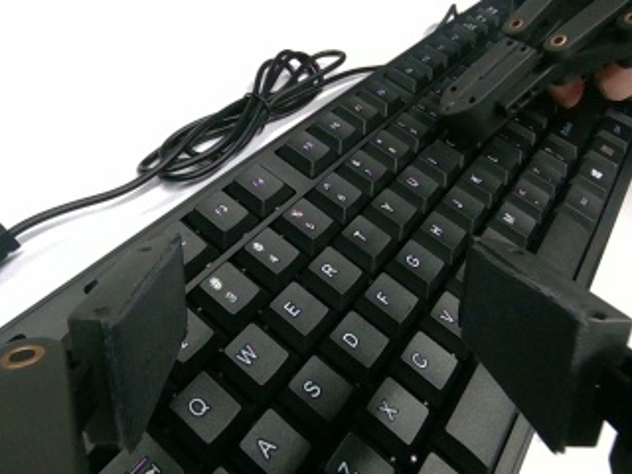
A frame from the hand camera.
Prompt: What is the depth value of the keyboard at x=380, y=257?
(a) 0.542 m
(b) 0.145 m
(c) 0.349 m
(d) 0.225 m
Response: (b) 0.145 m

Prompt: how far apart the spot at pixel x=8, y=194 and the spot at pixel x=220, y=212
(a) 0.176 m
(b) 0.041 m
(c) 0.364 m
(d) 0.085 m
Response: (d) 0.085 m

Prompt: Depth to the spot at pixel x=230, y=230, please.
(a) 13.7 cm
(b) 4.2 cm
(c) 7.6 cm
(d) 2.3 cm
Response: (a) 13.7 cm

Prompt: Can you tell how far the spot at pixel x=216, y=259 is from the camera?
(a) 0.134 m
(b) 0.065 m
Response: (a) 0.134 m

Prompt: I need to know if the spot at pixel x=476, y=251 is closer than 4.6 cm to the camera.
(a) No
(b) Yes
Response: (a) No

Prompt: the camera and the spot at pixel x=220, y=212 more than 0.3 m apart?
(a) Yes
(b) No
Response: (b) No

